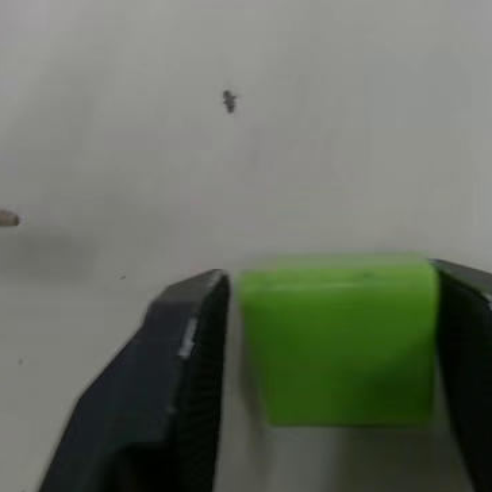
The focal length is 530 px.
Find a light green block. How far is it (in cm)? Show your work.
Location: (341, 334)
Opposite edges: (246, 341), (435, 341)
Size in the image = 435 - 246 = 189 px
Actual size: about 3.0 cm
Distance = focal length * actual size / size in the image = 530 * 3.0 / 189 = 8.4 cm
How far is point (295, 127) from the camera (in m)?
0.125
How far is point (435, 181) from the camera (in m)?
0.111
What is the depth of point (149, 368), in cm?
6.6
